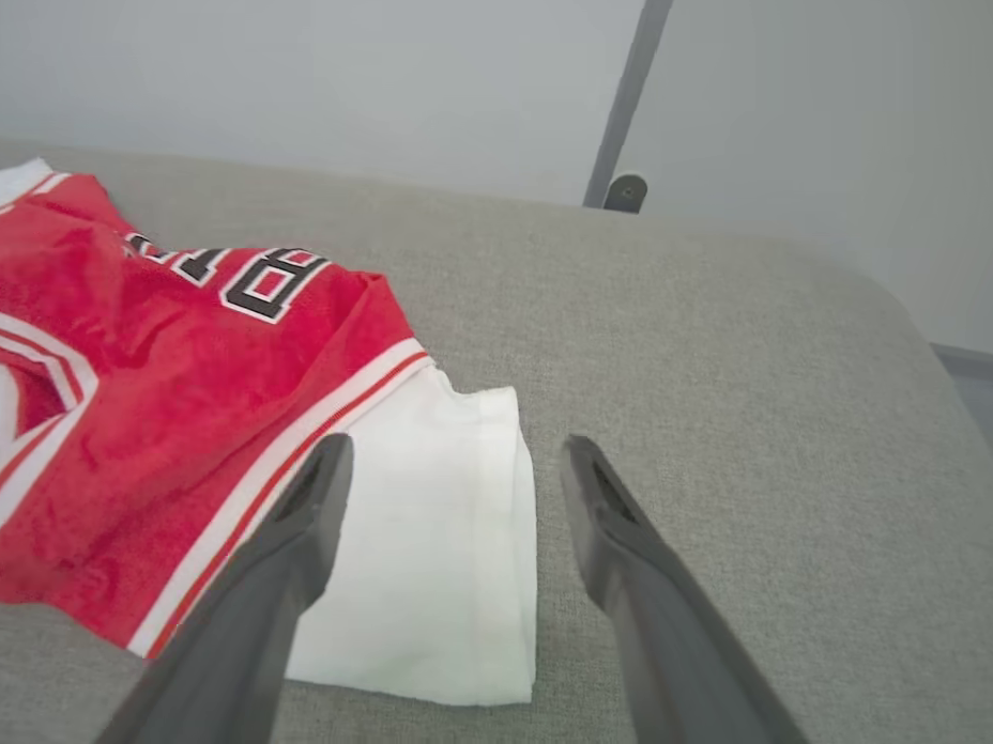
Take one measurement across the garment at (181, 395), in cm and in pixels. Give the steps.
Real span: about 16.2 cm
Edges: (100, 634), (232, 249)
Span in pixels = sqrt((232 - 100)^2 + (634 - 249)^2) = 407 px
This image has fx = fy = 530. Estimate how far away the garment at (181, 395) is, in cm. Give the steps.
Depth = focal length * real span / span in pixels = 530 * 16.2 / 407 = 21.1 cm
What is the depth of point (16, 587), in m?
0.171
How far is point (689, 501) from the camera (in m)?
0.236
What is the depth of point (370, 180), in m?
0.382
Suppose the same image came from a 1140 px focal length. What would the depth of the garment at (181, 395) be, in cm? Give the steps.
Depth = focal length * real span / span in pixels = 1140 * 16.2 / 407 = 45.4 cm
